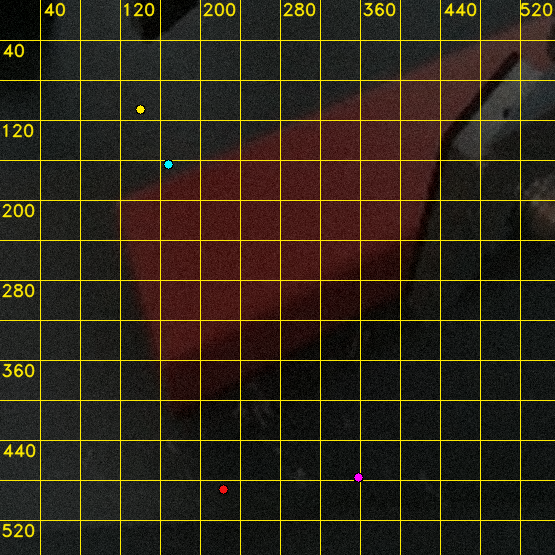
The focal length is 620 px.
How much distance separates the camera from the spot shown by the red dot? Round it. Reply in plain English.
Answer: 16 centimetres, roughly.
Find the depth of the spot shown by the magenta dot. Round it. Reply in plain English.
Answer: About 17 centimetres from the camera.
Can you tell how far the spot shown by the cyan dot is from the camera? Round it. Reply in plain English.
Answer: Roughly 20 centimetres from the viewpoint.
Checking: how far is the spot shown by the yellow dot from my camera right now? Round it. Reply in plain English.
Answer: Looks like 21 centimetres.
